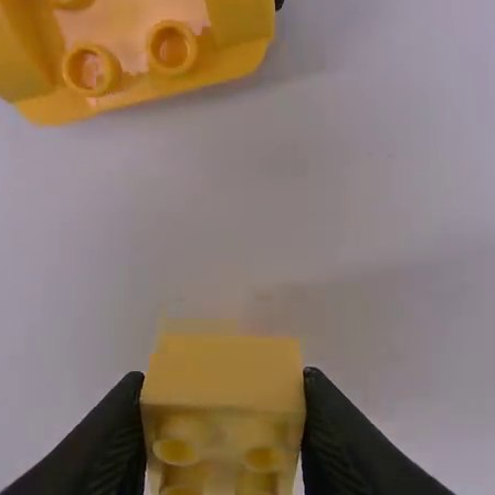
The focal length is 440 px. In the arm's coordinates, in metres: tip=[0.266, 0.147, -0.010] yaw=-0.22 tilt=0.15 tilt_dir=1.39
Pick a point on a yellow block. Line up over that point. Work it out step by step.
Yellow block: at (222, 368)
Going straight down, the gripper lands at: (224, 393)
Gap right in the picture ≈ 0.000 m
Gap up in the picture ≈ 0.009 m
Picture right, in the arm's axes = (cos(yaw), sin(yaw)) = (cos(-0.22), sin(-0.22)) = (0.976, -0.218)
Picture up, in the arm's axes = (-sin(yaw), cos(yaw)) = (0.218, 0.976)
Move = gap right × picture right + gap up × picture up = 0.000 × (0.976, -0.218) + 0.009 × (0.218, 0.976) = (0.002, 0.009) m
Goal = tip + move = (0.266, 0.147) + (0.002, 0.009) = (0.268, 0.156) m
Length of the move = √(0.002² + 0.009²) = 0.009 m
Lined up to begin with (within 0.02 m)? 0.009 < 0.02, so yes
